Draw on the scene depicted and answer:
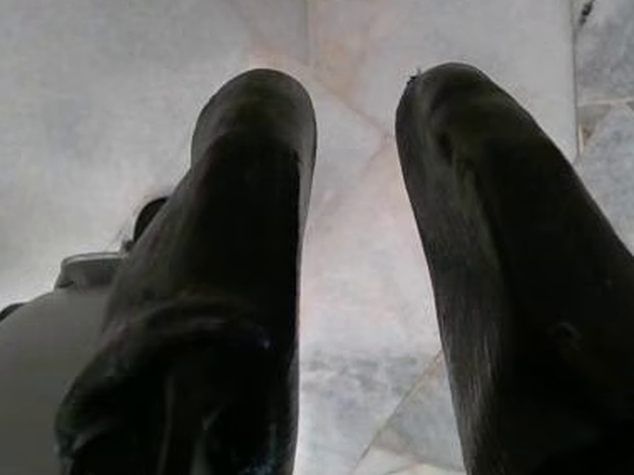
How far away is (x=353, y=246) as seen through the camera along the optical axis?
64.1 cm

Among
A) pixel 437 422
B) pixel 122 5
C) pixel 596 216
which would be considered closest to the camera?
pixel 596 216

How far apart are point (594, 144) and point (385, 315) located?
0.875 feet

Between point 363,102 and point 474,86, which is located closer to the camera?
point 474,86

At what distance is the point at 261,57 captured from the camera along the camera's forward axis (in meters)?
0.606

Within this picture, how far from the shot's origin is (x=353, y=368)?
26.07 inches

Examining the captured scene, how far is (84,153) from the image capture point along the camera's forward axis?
60.8 centimetres

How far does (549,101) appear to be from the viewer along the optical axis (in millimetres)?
633

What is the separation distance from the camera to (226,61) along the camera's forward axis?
604mm

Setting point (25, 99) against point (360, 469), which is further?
point (360, 469)

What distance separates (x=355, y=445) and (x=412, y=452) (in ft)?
0.192

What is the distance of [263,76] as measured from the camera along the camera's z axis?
0.090 meters

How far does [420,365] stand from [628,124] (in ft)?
1.035

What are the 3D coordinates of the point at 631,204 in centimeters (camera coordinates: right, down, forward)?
(31.7, -3.3, 65.8)

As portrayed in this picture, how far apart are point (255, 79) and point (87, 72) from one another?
0.560m

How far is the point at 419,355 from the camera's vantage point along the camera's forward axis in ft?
2.181

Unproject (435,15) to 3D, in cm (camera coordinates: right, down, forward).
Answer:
(11.3, -21.1, 61.2)

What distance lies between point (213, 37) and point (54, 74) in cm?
14.5

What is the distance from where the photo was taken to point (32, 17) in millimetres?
587

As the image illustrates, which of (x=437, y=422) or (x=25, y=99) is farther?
(x=437, y=422)

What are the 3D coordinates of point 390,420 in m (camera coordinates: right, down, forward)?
(0.074, 0.179, 0.676)

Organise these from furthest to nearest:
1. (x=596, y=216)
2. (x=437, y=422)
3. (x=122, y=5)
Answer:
(x=437, y=422) → (x=122, y=5) → (x=596, y=216)

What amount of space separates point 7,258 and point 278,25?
324 millimetres
